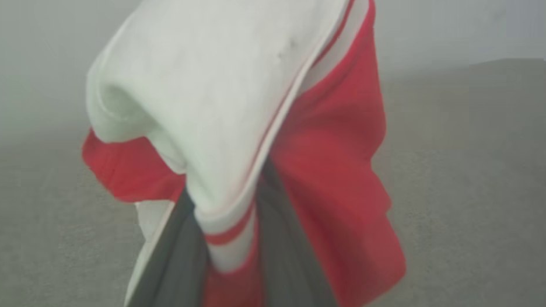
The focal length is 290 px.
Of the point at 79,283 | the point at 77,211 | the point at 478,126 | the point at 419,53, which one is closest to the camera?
the point at 79,283

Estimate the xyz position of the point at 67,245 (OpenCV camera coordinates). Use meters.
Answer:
(-0.171, 0.077, 0.226)

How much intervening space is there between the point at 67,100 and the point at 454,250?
0.540 meters

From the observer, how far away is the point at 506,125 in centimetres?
38.3

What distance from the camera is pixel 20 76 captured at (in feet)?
1.253

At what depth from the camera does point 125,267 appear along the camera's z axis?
21.8 cm

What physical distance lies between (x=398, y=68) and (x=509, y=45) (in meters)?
0.274

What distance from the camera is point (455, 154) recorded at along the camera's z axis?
1.096 ft

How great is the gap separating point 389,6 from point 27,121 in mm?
647

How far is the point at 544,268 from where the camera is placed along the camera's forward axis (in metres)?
0.246

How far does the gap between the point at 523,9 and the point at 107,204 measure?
0.807 m

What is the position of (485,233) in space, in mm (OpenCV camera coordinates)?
(181, 68, 264)

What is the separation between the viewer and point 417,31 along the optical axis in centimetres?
53.9

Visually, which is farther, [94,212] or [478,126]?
[478,126]

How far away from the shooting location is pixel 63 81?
1.332ft

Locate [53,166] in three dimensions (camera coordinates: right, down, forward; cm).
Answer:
(-24.0, 1.6, 29.0)

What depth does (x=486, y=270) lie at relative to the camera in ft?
0.790

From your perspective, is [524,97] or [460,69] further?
[460,69]

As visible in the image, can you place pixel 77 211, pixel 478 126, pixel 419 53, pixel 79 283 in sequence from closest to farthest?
pixel 79 283 → pixel 77 211 → pixel 478 126 → pixel 419 53

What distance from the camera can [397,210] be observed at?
27.4 centimetres

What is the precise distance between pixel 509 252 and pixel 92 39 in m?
0.535

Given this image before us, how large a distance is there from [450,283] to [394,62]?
45.5 cm

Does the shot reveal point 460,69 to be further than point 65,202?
Yes
